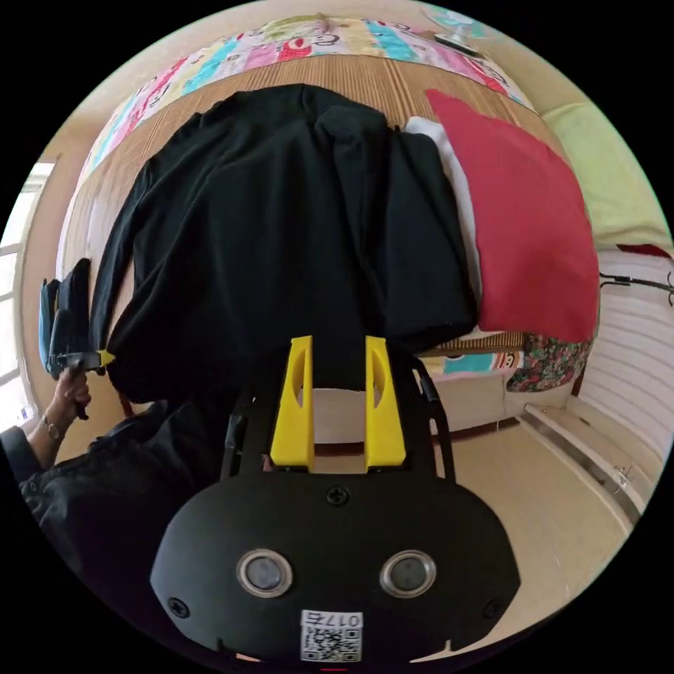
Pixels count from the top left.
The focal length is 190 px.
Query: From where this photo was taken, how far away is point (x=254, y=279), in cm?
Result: 25.9
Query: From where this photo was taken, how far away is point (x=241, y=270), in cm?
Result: 25.7
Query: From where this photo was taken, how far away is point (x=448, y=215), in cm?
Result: 18.3
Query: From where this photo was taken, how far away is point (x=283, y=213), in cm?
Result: 23.0
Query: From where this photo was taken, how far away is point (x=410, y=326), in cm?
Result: 22.2
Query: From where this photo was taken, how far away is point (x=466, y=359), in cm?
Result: 35.2
